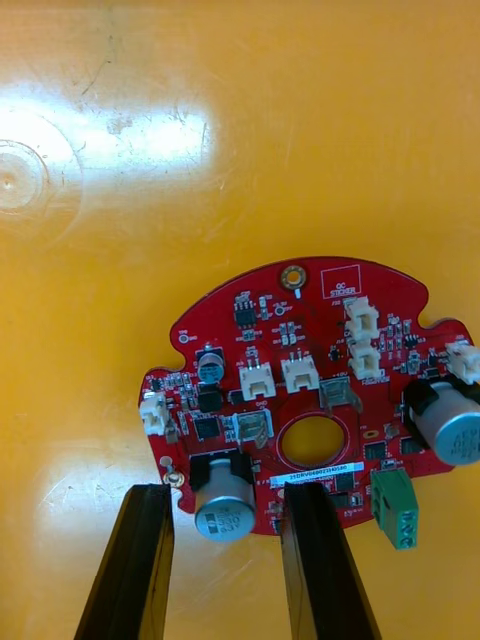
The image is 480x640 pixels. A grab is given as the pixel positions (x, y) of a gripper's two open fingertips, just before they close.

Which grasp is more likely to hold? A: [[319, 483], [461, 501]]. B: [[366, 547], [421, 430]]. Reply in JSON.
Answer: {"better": "A", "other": "blocked"}

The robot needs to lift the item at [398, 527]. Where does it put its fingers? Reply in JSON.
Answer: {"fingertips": [[340, 494], [436, 505]]}

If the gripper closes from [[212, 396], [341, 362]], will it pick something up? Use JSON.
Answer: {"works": true}

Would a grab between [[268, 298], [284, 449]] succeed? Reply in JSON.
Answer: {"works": false, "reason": "slips"}

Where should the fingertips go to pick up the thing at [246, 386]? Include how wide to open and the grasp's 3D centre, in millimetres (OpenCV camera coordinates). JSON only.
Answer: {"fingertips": [[216, 397], [337, 356]], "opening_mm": 34, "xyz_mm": [12, 18, 103]}

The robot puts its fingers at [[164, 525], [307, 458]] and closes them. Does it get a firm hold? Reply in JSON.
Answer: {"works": true}

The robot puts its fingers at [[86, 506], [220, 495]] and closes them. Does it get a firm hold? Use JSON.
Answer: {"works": false, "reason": "finger_hits_object"}

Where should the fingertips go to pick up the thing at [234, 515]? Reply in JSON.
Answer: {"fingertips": [[154, 485], [291, 482]]}

